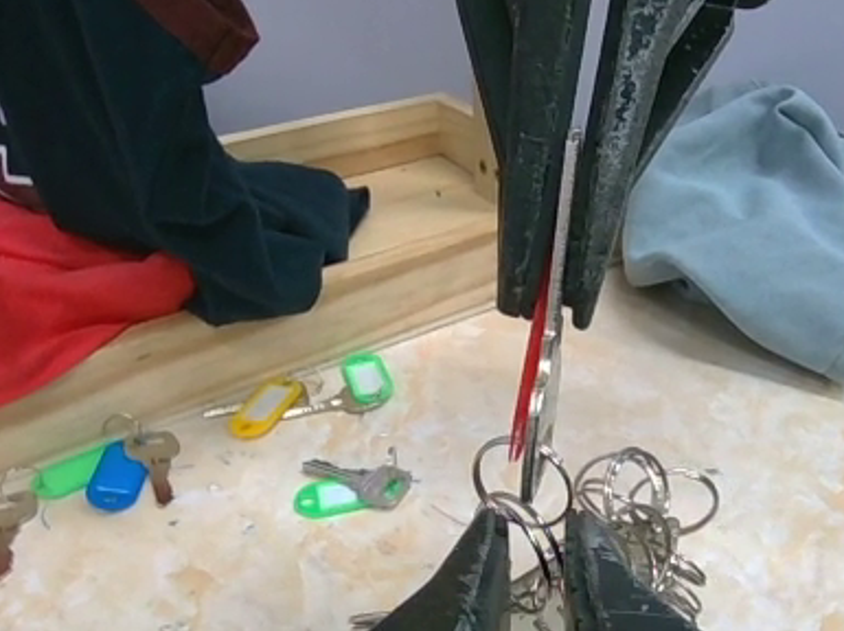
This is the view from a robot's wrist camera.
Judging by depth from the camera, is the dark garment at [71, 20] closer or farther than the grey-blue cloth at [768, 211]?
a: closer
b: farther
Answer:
a
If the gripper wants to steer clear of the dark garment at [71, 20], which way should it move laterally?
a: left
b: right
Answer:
b
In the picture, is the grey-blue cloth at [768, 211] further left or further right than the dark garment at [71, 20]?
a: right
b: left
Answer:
a
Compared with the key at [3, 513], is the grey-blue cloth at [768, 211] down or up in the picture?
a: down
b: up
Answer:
b
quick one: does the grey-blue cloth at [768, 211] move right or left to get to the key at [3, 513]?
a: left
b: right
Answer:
a
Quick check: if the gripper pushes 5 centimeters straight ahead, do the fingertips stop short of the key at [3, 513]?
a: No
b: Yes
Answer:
b
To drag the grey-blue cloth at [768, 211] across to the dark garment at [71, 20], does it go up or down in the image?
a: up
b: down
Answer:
a
